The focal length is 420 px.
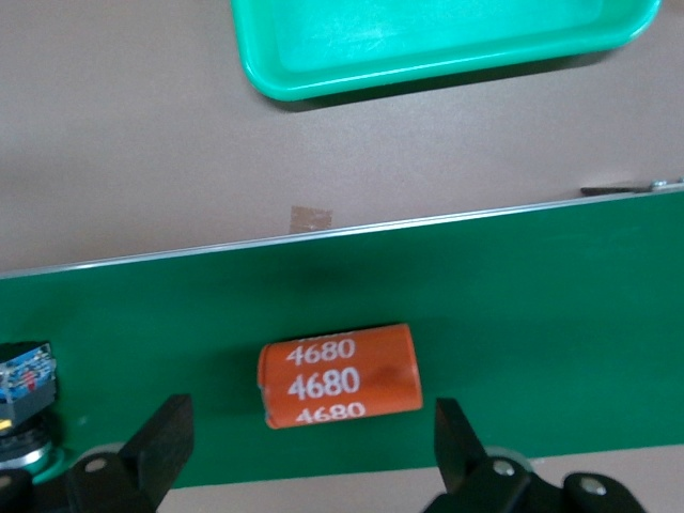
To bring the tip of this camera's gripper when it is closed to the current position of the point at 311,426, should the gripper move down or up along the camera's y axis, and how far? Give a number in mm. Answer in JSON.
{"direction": "down", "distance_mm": 42}

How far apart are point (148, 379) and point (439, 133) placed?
246 millimetres

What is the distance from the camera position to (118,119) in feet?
0.95

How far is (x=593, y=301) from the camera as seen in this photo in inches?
8.94

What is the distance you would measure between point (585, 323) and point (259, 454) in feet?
0.68

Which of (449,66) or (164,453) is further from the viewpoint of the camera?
(449,66)

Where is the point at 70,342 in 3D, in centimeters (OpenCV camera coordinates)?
(-16.5, 5.1, 24.6)

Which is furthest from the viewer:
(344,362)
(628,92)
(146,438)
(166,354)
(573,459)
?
(573,459)

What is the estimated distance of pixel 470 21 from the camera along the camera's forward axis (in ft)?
0.88

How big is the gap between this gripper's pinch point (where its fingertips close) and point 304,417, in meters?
0.05

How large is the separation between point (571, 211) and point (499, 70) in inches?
4.53

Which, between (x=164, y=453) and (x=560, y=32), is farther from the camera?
(x=560, y=32)

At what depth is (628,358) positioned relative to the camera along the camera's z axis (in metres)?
0.23

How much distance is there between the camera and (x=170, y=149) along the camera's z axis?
0.960 ft

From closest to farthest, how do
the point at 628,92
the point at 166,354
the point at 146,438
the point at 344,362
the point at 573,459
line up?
the point at 146,438
the point at 344,362
the point at 166,354
the point at 628,92
the point at 573,459

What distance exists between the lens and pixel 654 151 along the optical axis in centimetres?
27.7

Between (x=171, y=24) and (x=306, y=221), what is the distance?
161mm

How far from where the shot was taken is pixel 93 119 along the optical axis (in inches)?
11.47

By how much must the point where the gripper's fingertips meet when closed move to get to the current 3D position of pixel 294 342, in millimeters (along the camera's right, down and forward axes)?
(-17, -13, 65)

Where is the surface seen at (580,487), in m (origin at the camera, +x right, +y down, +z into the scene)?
(0.055, 0.053, 0.095)

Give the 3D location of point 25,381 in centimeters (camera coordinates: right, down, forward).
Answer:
(-18.0, 6.9, 23.1)

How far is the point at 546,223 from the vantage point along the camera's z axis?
221mm

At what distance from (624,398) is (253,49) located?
0.30 m

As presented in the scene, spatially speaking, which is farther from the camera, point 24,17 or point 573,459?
point 573,459

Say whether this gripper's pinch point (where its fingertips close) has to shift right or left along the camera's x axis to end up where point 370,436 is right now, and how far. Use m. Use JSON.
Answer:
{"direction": "right", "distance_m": 0.026}

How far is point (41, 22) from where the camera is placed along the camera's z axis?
0.923ft

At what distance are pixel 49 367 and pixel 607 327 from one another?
32.6 centimetres
